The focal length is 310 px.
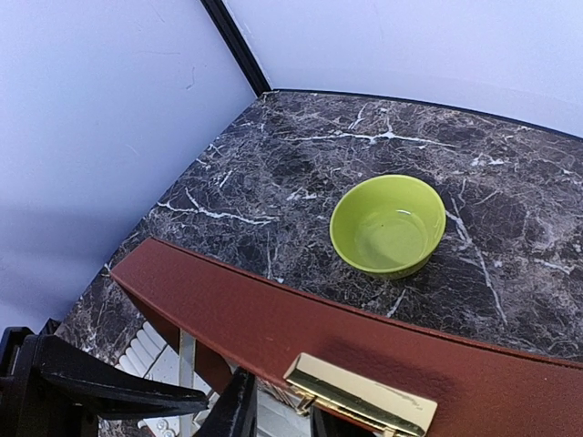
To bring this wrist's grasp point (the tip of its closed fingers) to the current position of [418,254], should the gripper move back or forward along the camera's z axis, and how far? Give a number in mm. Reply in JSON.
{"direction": "forward", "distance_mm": 193}

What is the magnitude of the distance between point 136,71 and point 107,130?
0.127 m

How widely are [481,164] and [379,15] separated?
0.266 metres

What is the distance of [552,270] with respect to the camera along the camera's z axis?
22.3cm

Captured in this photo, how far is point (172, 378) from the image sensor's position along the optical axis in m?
0.301

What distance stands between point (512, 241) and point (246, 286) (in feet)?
0.967

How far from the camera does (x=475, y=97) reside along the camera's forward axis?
1.275 feet

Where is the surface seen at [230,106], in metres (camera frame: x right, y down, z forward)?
(-0.122, -0.266, 0.693)

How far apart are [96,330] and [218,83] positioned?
0.563m

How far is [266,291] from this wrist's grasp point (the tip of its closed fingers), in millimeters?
30

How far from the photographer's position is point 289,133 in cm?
53.1

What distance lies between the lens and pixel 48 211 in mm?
473

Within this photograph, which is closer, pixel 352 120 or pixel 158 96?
pixel 352 120

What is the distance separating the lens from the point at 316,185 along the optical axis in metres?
0.424

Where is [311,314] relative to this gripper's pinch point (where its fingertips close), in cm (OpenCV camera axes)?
(0.8, -2.5, -0.9)

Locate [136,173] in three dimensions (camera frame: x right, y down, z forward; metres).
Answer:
(-0.299, -0.094, 0.584)

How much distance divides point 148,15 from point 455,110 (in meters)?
0.579

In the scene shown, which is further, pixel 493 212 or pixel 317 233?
pixel 317 233

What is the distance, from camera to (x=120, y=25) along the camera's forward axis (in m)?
0.454

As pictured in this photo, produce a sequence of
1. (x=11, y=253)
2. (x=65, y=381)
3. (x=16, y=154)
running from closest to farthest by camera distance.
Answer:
(x=65, y=381), (x=16, y=154), (x=11, y=253)

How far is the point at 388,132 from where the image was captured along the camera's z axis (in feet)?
1.411

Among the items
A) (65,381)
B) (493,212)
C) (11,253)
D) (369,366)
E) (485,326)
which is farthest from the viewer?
(11,253)

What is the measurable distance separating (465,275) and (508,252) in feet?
0.179

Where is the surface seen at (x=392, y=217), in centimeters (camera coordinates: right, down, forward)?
(11.8, -0.2, 32.4)

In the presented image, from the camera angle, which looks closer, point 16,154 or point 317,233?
point 317,233

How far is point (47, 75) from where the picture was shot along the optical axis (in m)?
0.396

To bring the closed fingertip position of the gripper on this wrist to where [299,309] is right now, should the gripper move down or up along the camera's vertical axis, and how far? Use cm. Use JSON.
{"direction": "up", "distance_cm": 2.6}
